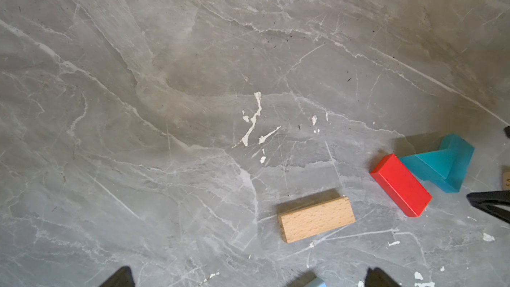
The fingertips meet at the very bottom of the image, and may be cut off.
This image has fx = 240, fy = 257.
From the end effector fingertips to the red block seen at column 404, row 189 it is 234 millimetres.
The side-to-side move that centers the gripper on the tan wood block seen at column 303, row 224 is 56 millimetres right.
Only counting the approach direction, the tan wood block seen at column 303, row 224 is forward of the fingertip plane by 115 millimetres.
